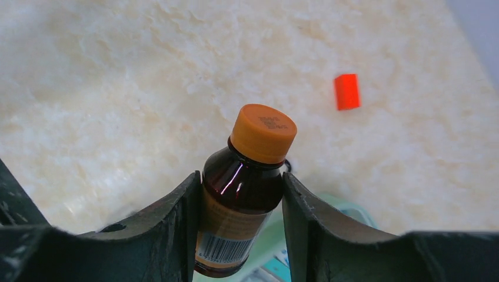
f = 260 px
How do the orange cap seen at 263,135 and the small orange-red block seen at 346,91 compare, which is closer to the camera? -> orange cap
How long is the small orange-red block seen at 346,91, measured along its longest visible side, in inches? Round it. Leave out the unit. -> 2
Measured side to side, is the small orange-red block seen at 346,91 larger than 3 inches? Write 1 for yes and 0 for no. -> 0
